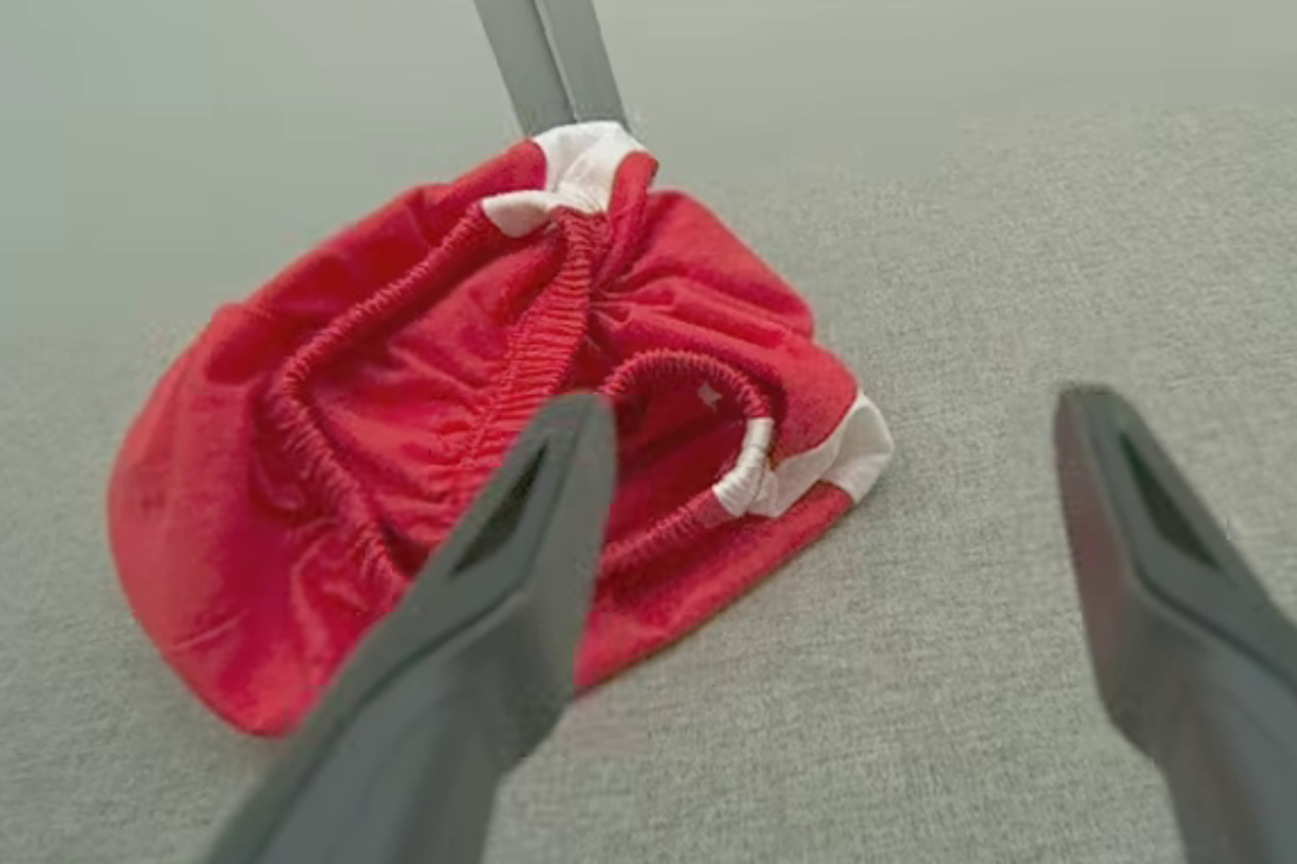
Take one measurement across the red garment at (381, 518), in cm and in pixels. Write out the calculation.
Physical size ≈ 16.3 cm
Endpoints: (167, 657), (767, 269)
Size in the image = √((767 - 167)² + (657 - 269)²) = 715 px
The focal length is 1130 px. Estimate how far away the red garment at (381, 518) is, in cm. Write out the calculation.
Depth = focal length × physical size / size in the image = 1130 × 16.3 / 715 = 25.8 cm
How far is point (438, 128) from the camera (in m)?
0.813
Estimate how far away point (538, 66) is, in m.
0.790
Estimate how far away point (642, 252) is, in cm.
28.6
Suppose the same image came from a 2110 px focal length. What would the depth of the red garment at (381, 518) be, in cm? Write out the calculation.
Depth = focal length × physical size / size in the image = 2110 × 16.3 / 715 = 48.1 cm
